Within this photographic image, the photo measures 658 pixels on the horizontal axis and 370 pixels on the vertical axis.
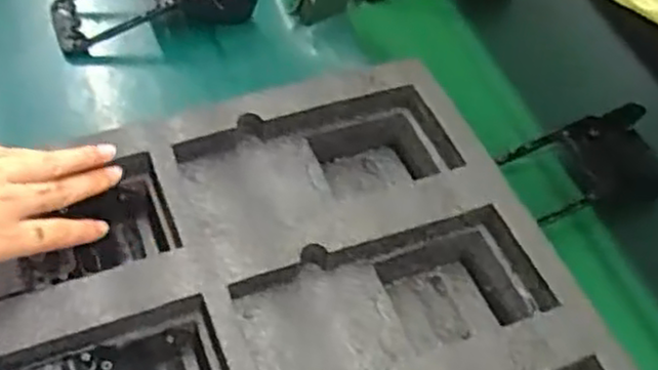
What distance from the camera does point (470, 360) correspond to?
43.8 centimetres

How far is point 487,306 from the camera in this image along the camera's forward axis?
0.53 metres

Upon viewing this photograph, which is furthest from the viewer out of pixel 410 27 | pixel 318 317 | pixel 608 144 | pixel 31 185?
pixel 410 27

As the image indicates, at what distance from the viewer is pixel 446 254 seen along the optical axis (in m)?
0.54

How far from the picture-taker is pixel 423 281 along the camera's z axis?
0.54 metres

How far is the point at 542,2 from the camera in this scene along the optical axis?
0.79m

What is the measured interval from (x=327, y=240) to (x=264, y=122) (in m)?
0.11

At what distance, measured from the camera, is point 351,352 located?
1.501 feet

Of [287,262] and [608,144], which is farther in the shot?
[608,144]

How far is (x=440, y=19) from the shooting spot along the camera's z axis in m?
0.77

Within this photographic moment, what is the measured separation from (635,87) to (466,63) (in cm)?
16.8

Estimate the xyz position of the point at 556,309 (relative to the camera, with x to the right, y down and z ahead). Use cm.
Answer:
(14.0, 7.7, 46.7)

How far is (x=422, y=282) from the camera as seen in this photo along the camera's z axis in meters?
0.54

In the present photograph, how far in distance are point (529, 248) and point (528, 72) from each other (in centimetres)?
34.8

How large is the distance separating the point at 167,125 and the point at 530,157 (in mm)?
317

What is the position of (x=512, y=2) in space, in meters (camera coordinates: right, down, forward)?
(0.191, -0.190, 0.794)

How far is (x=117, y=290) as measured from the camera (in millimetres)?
432

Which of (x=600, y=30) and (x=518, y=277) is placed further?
(x=600, y=30)

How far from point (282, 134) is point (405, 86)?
0.10m

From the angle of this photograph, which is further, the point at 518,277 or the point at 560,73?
the point at 560,73

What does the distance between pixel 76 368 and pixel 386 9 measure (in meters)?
0.50

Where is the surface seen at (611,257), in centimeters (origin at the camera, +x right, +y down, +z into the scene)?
(22.8, 5.9, 61.6)

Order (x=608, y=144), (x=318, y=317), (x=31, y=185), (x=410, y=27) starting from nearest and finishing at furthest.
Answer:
(x=31, y=185), (x=318, y=317), (x=608, y=144), (x=410, y=27)
